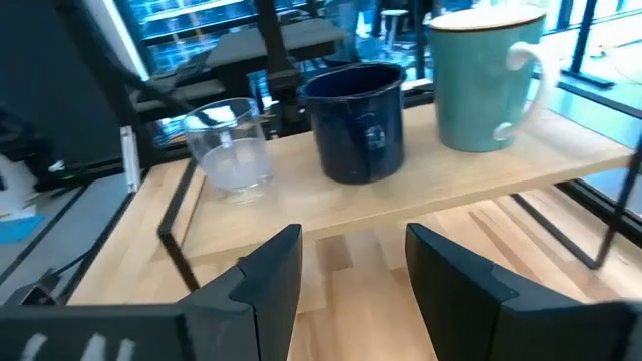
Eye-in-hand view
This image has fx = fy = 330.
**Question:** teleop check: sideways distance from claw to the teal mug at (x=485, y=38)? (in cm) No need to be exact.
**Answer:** Right 12 cm.

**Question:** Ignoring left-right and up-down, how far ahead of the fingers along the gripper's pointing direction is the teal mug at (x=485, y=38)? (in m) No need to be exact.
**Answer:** ~0.18 m.

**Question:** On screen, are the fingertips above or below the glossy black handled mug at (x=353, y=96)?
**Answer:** Below.

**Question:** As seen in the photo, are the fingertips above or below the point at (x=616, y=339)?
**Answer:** Above.

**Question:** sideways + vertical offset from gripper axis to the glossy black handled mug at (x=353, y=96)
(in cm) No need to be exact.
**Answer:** Right 1 cm, up 3 cm.

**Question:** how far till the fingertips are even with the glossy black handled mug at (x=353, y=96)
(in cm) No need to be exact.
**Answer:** ~17 cm.

